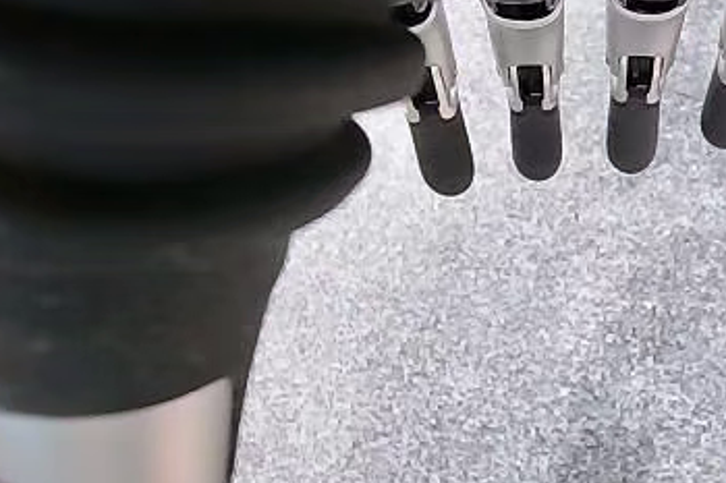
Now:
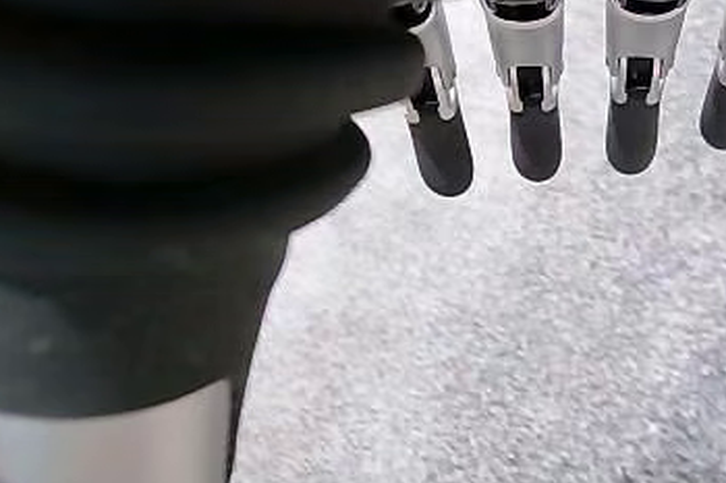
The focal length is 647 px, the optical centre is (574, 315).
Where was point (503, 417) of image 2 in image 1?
[424, 387]
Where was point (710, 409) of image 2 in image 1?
[614, 373]
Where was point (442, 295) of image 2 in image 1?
[361, 272]
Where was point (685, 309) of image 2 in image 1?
[593, 284]
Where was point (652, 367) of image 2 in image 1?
[563, 338]
